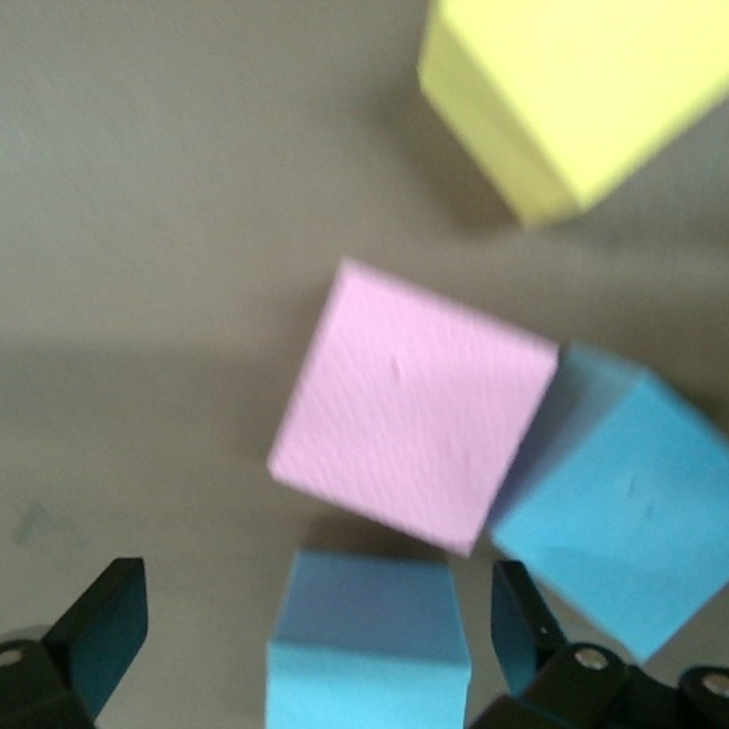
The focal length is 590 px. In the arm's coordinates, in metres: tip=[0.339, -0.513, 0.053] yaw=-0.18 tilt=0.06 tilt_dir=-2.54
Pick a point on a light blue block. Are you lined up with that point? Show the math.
Light blue block: pixel (366, 644)
Spot straight below the gripper: (335, 512)
Gap right in the image ≈ 0.012 m
Gap up in the image ≈ -0.023 m
Image right, in the arm's axes = (cos(yaw), sin(yaw)) = (cos(-0.18), sin(-0.18)) = (0.984, -0.179)
Image up, in the arm's axes = (-sin(yaw), cos(yaw)) = (0.179, 0.984)
Move = gap right × image right + gap up × image up = 0.012 × (0.984, -0.179) + (-0.023) × (0.179, 0.984) = (0.008, -0.025) m
New position = tip + move = (0.339, -0.513) + (0.008, -0.025) = (0.347, -0.538) m
Length of the move = √(0.008² + (-0.025)²) = 0.026 m
Lined up (within 0.02 m)? 0.026 ≥ 0.02, so no
